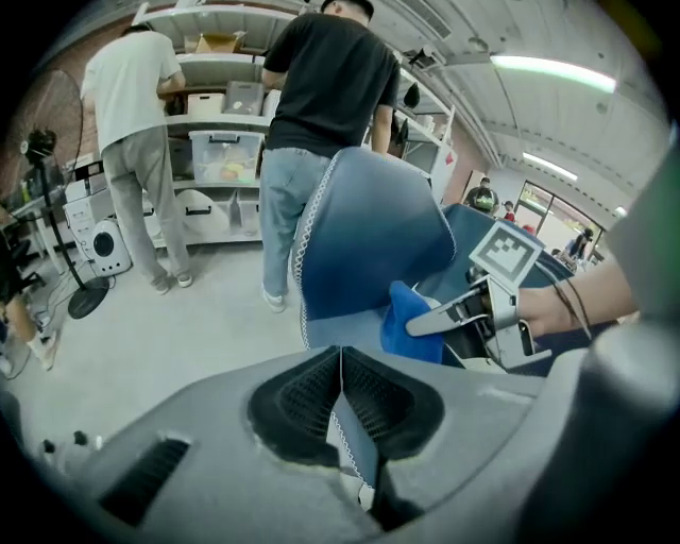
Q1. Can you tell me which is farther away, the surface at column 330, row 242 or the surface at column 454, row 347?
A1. the surface at column 330, row 242

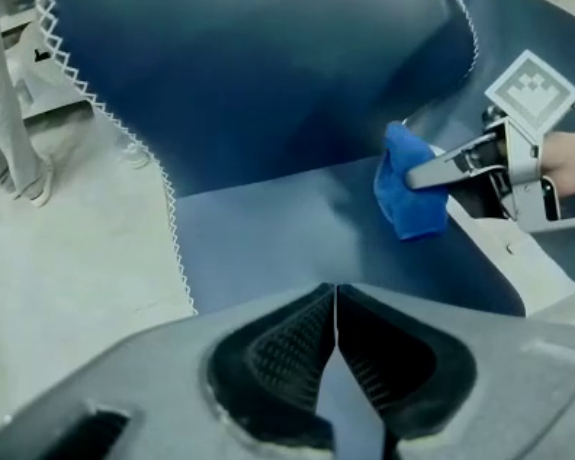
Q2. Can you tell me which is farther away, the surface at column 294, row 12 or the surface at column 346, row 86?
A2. the surface at column 346, row 86

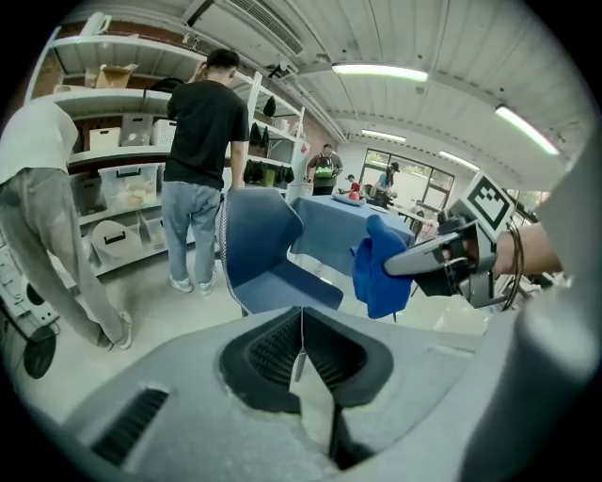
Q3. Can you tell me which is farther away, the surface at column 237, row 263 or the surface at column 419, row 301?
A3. the surface at column 419, row 301

